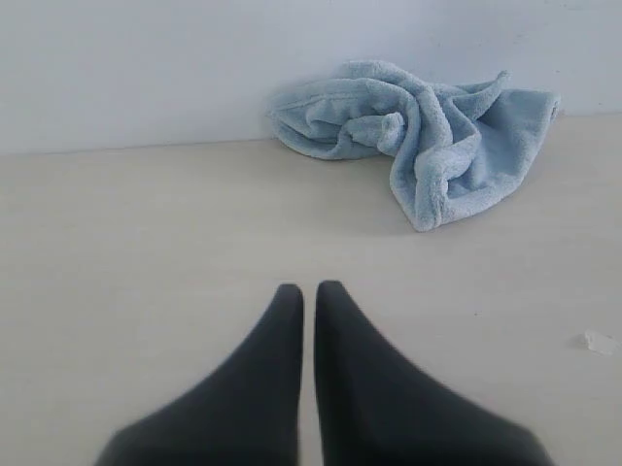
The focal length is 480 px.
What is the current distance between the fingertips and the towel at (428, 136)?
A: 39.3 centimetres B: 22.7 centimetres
A

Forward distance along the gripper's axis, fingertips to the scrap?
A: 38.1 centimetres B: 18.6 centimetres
B

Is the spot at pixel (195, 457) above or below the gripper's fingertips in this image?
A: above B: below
B

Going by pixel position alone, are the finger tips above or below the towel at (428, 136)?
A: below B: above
A

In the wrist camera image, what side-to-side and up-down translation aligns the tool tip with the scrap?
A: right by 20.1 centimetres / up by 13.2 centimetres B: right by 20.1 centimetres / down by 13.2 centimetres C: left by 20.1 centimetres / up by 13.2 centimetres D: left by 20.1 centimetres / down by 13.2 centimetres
B

